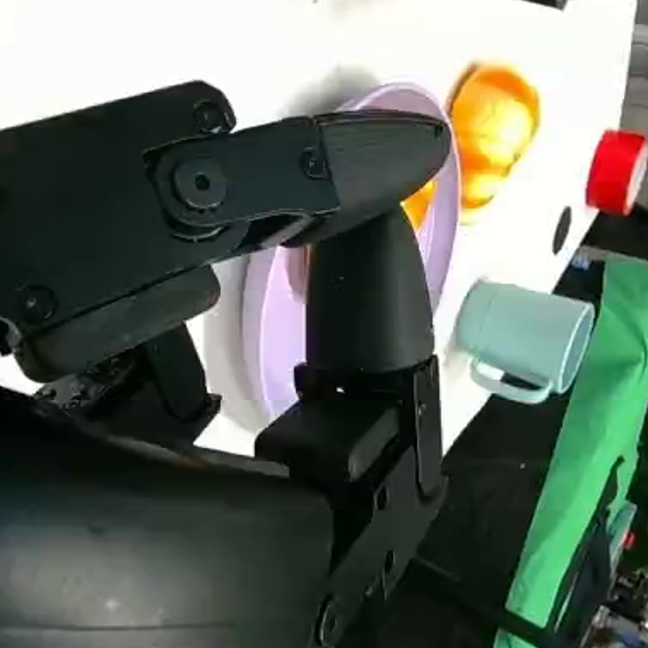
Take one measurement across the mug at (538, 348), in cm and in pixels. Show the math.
Real span ≈ 10.9 cm
Opposite edges: (457, 331), (582, 358)
Span in the image = √((582 − 457)² + (358 − 331)²) = 128 px
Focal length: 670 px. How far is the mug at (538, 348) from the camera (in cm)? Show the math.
Distance = focal length × real span / span in the image = 670 × 10.9 / 128 = 57.1 cm
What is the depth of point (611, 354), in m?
1.081
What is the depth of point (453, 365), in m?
0.596
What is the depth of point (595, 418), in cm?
101.7
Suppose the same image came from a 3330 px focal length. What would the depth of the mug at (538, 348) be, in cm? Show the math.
Distance = focal length × real span / span in the image = 3330 × 10.9 / 128 = 283.6 cm
